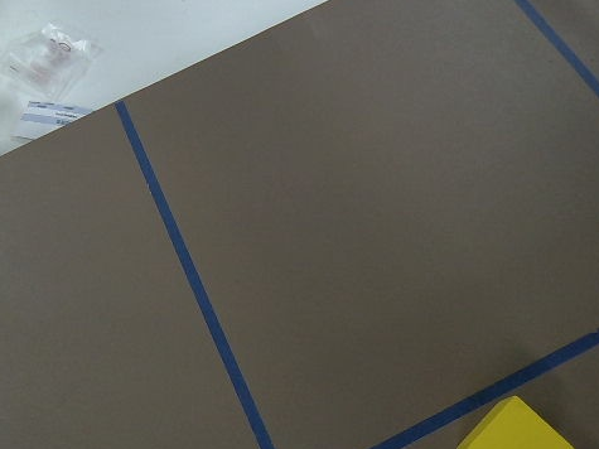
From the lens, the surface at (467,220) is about 51 centimetres away.
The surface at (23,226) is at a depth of 54 centimetres.
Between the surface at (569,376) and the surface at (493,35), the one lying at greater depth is the surface at (493,35).
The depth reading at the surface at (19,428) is 48 centimetres.
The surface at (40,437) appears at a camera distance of 47 centimetres.
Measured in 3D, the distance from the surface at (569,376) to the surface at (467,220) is 14 centimetres.
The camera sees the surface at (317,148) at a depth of 54 centimetres.
